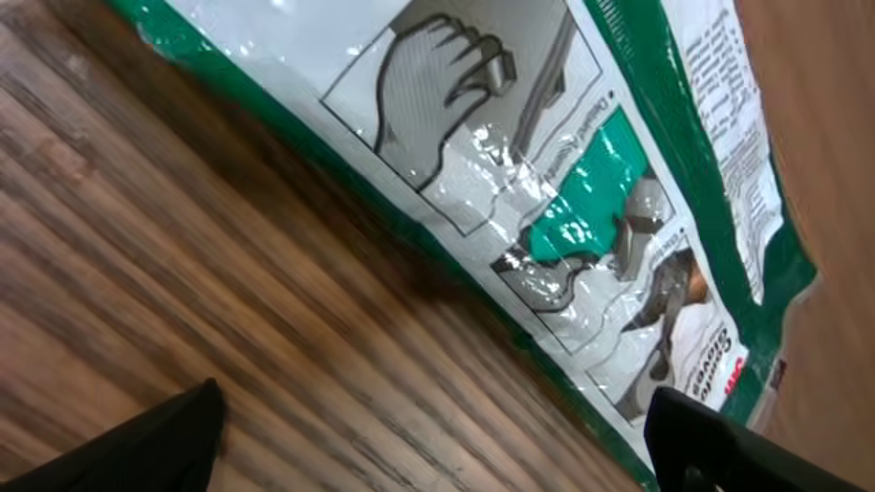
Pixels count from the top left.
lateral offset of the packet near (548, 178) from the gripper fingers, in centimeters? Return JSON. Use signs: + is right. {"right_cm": 2.6}
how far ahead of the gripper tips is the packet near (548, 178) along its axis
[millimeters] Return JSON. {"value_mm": 24}
